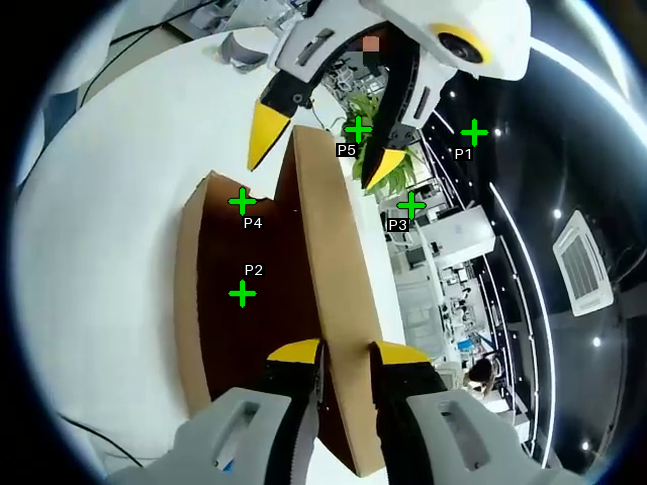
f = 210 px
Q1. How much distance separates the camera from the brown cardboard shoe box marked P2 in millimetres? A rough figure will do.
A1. The depth of the brown cardboard shoe box marked P2 is 284mm.

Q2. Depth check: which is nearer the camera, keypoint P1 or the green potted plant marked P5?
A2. For keypoint P1 versus the green potted plant marked P5, closer to the camera is the green potted plant marked P5.

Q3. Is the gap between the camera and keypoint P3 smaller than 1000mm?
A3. No

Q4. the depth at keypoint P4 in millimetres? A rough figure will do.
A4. In this image, the depth of keypoint P4 is roughly 267mm.

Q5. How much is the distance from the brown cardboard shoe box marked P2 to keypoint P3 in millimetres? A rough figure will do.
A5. The vector from the brown cardboard shoe box marked P2 to keypoint P3 has a length of 2540mm.

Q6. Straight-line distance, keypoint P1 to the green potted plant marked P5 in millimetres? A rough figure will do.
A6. A string stretched from keypoint P1 to the green potted plant marked P5 would measure 4517mm.

